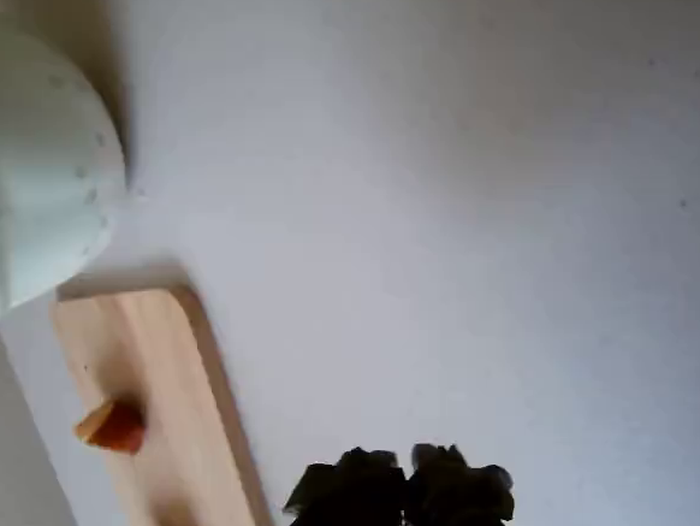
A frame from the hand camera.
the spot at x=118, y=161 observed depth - 155 millimeters
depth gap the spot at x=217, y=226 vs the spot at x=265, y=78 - 26 millimeters
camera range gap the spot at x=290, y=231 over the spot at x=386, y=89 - 27 millimeters
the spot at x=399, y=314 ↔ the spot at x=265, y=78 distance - 76 millimeters
